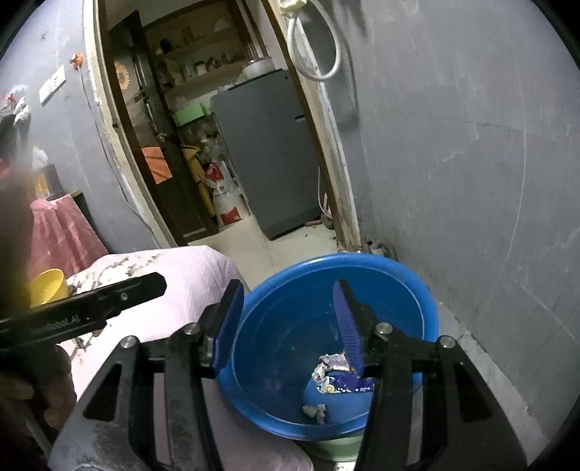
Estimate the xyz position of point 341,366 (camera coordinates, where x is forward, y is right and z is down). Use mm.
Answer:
(396, 116, 287)

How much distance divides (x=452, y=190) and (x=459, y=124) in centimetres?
16.8

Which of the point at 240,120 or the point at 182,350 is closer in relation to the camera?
the point at 182,350

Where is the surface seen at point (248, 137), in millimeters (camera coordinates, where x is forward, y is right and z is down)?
(1011, -181, -454)

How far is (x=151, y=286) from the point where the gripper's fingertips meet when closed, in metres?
0.100

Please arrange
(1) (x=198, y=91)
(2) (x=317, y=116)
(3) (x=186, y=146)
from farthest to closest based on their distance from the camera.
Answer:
(1) (x=198, y=91)
(3) (x=186, y=146)
(2) (x=317, y=116)

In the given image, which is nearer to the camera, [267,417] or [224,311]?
[224,311]

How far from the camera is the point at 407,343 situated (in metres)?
0.065

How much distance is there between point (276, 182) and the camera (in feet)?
3.758

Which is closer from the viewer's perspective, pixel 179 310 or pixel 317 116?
pixel 179 310

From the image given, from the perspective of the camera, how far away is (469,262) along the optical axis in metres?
0.422

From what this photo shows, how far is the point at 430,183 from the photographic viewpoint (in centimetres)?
49.4

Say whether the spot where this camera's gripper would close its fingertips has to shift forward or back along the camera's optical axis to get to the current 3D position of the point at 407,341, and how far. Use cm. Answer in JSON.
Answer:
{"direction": "back", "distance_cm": 6.3}

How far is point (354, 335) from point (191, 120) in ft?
6.291

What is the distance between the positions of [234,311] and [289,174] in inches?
43.29

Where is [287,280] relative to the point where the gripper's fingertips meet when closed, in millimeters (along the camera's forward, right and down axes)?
(225, 2, 45)

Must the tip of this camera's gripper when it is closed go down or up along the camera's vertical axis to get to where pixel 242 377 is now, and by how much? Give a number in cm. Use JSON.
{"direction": "down", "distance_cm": 14.9}

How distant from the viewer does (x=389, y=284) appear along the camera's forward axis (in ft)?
0.922

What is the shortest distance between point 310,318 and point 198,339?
13.79 inches

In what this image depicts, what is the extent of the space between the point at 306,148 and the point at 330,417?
3.688 ft

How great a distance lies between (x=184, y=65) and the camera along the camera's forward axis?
142.0 centimetres

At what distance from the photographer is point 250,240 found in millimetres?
1392

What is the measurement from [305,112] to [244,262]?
0.826m

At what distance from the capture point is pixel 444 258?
1.742ft

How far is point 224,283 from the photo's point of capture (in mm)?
354

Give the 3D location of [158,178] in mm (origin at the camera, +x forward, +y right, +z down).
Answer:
(1374, -909, -372)

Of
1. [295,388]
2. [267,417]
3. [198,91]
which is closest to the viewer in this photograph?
[267,417]
